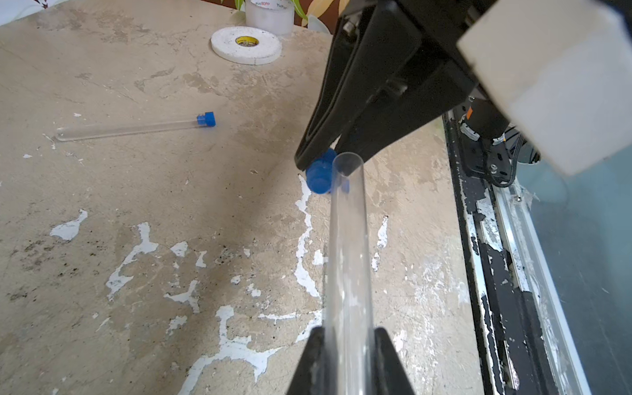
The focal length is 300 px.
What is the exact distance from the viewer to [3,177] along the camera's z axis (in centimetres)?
32.1

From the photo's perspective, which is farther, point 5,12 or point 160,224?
point 5,12

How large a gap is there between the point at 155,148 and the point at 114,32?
0.994ft

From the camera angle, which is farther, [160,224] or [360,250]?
[160,224]

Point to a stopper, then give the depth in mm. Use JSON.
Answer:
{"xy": [206, 118], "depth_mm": 391}

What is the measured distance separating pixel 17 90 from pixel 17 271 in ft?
0.858

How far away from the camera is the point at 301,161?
147mm

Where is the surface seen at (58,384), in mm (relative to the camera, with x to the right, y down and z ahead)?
(-167, 114, 224)

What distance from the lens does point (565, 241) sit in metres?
0.339

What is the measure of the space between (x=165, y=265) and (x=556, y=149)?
293mm

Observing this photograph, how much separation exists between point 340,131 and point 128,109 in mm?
373

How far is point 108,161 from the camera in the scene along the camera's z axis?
1.136 ft

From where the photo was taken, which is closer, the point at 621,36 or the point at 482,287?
the point at 621,36

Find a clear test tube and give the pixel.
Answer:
(348,247)

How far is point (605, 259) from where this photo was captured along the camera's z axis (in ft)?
1.071

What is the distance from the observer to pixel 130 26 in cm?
54.3

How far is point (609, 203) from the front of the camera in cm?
39.0

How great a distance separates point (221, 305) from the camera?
0.263m

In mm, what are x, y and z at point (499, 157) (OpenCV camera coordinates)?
(276, -56, 415)
